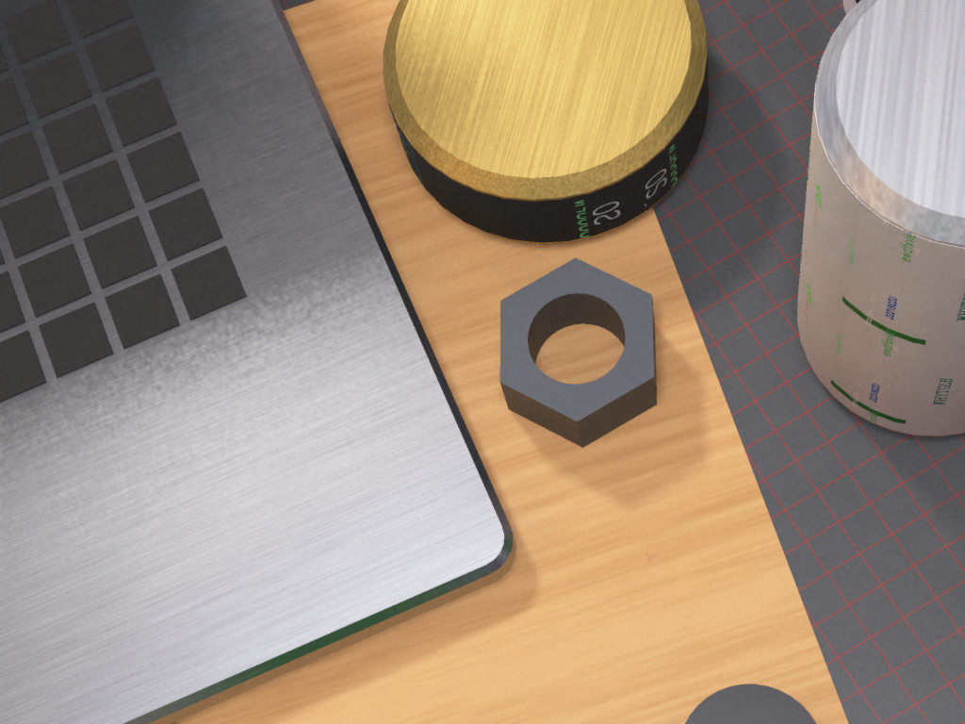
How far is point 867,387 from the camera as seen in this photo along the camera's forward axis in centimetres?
46.9

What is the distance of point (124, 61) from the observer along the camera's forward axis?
0.542 metres

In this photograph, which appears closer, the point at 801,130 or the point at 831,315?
the point at 831,315

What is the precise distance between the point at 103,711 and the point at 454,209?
0.158 metres

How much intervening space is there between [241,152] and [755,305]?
5.70 inches

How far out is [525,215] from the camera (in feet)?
1.643

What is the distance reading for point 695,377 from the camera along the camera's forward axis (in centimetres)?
50.2

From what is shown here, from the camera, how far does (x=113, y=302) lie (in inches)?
20.28

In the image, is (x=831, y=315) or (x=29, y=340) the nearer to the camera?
(x=831, y=315)

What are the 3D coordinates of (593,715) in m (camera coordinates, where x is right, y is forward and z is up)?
(0.027, 0.473, -0.086)

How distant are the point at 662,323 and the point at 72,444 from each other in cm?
15.7

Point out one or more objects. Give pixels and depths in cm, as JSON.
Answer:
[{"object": "can", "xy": [547, 108], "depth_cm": 49.6}]

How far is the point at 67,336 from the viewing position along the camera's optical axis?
1.684 ft

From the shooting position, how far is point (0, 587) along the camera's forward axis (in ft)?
1.610

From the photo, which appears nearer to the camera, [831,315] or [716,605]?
[831,315]

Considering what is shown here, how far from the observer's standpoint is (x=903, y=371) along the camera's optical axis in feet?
1.472

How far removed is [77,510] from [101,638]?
0.114ft

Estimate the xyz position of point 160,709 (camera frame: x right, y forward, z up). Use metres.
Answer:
(-0.079, 0.475, -0.085)
